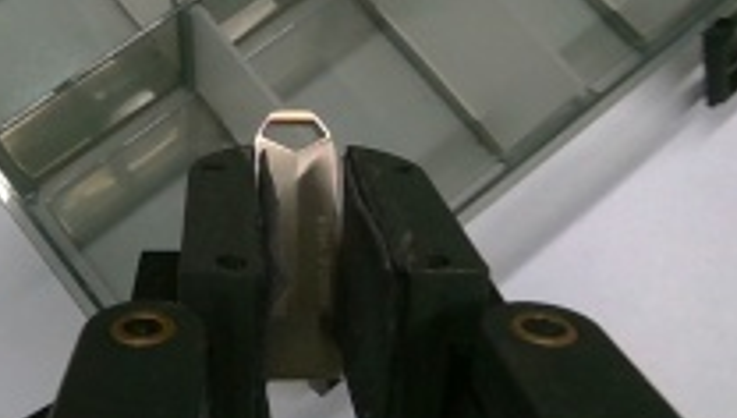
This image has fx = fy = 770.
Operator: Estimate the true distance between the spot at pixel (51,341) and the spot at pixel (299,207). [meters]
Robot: ~0.095 m
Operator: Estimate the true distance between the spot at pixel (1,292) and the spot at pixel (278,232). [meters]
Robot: ~0.099 m
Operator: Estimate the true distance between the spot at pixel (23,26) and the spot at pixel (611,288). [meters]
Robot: ~0.155 m
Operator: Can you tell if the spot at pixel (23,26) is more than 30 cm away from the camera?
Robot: nope
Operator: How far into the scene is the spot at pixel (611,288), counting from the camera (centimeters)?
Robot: ~19.2 cm
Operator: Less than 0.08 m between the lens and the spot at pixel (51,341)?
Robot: nope
